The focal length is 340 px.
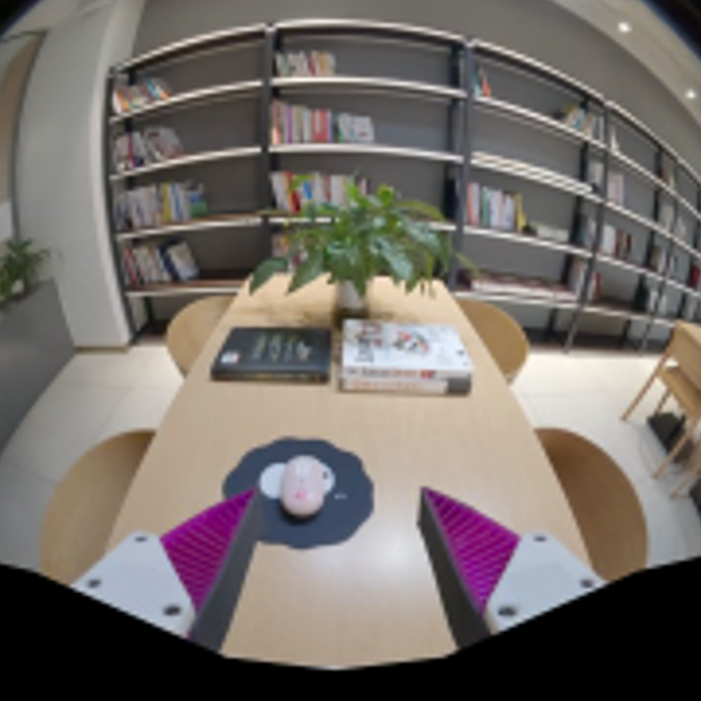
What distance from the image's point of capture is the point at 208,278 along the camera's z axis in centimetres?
213.8

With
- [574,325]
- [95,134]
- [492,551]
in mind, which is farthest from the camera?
[574,325]

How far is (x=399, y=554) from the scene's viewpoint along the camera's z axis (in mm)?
381

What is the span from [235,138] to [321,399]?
1.964 m

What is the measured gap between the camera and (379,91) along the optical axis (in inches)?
63.51

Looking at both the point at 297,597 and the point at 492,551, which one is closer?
the point at 492,551

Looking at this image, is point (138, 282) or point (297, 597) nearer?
point (297, 597)

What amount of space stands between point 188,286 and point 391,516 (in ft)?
6.773

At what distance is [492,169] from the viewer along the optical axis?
6.247 ft

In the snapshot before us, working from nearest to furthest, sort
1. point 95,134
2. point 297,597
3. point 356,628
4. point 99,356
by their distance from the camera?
point 356,628, point 297,597, point 95,134, point 99,356

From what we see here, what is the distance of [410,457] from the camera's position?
52.9 cm

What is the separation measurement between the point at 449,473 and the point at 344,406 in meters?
0.230

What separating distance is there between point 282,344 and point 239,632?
58.7cm

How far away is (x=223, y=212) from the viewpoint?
6.685ft

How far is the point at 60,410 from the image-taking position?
1.545m

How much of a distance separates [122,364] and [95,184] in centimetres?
127.5

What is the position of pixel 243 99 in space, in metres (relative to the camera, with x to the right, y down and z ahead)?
(-0.656, -1.612, 1.641)

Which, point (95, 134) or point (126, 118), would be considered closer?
point (95, 134)

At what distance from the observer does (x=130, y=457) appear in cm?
55.5

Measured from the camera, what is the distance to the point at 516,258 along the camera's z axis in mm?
2284

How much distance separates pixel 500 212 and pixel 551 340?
117.9 cm

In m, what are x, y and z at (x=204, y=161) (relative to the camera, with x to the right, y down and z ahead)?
(-0.951, -1.267, 1.857)

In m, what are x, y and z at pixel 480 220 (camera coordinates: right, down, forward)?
(0.836, -0.833, 1.950)
